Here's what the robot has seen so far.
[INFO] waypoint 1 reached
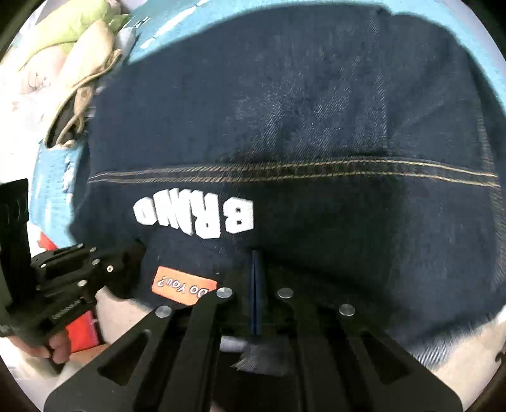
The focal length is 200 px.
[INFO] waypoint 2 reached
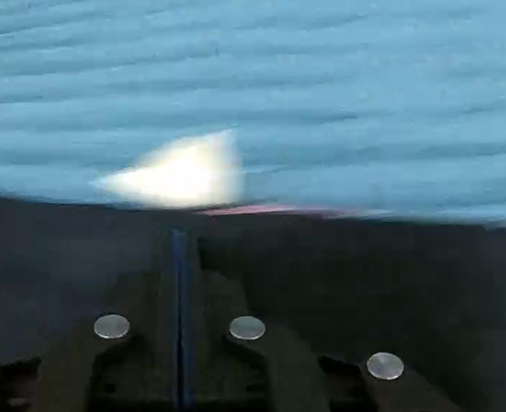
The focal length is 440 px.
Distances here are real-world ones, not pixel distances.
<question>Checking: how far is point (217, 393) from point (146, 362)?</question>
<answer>1.5 centimeters.</answer>
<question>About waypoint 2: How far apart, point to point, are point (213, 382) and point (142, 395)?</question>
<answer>1.3 centimeters.</answer>
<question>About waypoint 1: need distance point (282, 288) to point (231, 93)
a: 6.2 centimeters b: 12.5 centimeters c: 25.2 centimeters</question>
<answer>b</answer>
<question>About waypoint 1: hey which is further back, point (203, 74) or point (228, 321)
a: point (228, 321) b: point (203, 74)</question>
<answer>b</answer>
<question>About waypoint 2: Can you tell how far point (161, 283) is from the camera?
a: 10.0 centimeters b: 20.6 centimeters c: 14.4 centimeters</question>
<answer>a</answer>
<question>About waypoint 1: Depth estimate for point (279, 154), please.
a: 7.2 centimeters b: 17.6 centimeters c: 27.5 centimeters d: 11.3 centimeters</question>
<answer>d</answer>
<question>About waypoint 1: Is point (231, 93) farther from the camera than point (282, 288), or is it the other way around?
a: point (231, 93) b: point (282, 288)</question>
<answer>a</answer>
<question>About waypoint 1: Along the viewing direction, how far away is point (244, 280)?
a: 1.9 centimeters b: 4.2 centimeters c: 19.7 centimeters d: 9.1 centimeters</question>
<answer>d</answer>
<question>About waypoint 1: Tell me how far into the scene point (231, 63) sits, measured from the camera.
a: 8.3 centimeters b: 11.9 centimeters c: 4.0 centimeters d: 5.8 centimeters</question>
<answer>b</answer>
